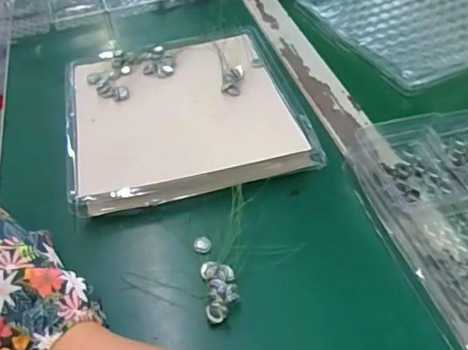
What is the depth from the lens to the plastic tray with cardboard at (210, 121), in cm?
46.6
